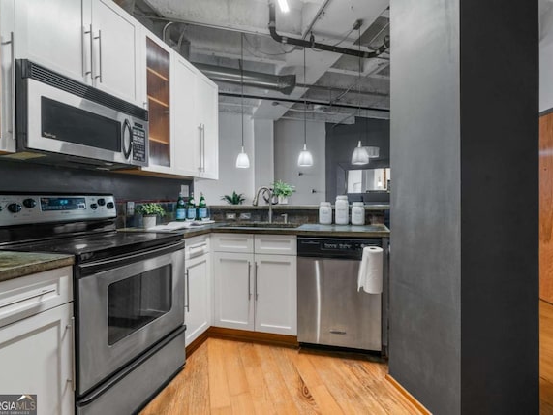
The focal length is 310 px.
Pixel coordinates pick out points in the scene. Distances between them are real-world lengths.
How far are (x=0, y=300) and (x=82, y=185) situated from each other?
115cm

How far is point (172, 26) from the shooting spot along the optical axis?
313 cm

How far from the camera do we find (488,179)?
134 centimetres

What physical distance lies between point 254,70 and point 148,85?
255 centimetres

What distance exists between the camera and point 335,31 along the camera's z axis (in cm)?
290

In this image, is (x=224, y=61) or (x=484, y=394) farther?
(x=224, y=61)

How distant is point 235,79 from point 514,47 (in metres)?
2.95

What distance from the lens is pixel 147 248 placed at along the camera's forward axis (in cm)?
173

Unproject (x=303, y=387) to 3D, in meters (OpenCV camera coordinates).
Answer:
(0.17, 1.10, 1.87)

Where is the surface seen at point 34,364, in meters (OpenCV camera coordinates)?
(-0.89, 0.58, 1.15)

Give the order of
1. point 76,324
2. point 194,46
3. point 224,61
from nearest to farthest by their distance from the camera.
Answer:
1. point 76,324
2. point 194,46
3. point 224,61

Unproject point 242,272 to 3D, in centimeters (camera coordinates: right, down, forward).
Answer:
(-27, 53, 248)

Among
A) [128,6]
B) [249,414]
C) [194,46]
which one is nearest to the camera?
[249,414]

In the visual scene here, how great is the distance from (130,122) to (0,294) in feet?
4.00

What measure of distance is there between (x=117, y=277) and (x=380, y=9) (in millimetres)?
2808

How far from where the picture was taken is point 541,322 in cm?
274

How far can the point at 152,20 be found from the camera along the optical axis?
113 inches

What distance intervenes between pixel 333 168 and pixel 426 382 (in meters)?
5.38

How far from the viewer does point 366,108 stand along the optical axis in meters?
5.22

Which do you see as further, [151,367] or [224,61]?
[224,61]

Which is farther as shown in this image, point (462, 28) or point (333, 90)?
point (333, 90)

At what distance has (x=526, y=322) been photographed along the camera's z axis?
4.56 ft

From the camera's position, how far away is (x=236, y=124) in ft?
19.3
